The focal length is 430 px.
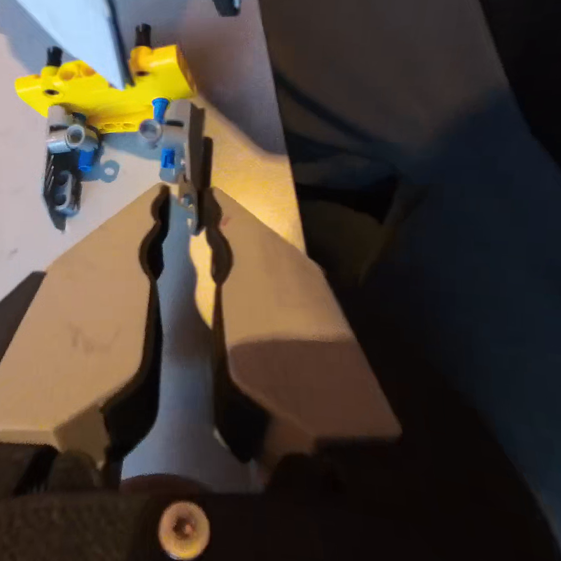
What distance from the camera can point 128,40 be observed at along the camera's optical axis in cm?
15.7

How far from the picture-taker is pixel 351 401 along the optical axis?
0.246 ft

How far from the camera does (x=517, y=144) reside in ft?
0.821

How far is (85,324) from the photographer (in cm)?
7.7

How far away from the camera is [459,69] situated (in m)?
0.253

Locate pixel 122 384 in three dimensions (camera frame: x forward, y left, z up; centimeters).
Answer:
(6.9, 2.7, -1.7)

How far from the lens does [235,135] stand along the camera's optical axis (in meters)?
0.154

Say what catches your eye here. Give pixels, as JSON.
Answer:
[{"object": "small yellow assembly", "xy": [104, 91]}]

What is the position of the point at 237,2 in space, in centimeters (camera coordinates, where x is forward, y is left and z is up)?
(12.2, 1.4, 8.5)

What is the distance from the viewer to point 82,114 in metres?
0.136

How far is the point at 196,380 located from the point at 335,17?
23.9 cm

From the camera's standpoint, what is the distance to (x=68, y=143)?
0.128 m

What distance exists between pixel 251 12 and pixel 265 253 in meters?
0.115
